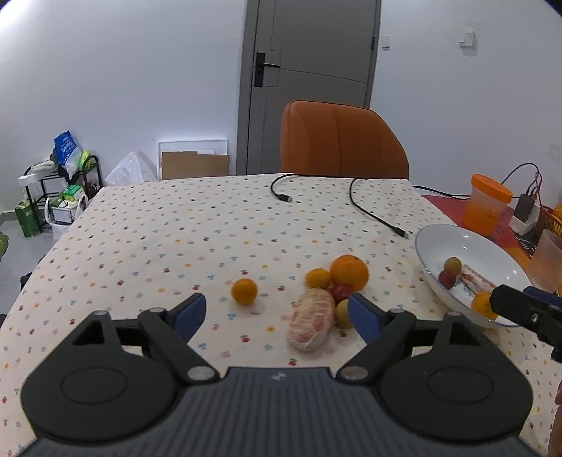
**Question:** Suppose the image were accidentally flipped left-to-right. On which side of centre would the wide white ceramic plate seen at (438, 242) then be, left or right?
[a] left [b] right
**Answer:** a

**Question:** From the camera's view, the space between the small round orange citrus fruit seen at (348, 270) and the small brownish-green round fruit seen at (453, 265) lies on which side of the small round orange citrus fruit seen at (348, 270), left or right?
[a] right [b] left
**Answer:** a

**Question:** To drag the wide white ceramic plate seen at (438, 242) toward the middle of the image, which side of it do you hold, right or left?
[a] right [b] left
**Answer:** b

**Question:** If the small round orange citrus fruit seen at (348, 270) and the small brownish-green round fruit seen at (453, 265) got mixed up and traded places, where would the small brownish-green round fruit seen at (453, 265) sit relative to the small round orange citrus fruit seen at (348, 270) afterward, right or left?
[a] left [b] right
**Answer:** a

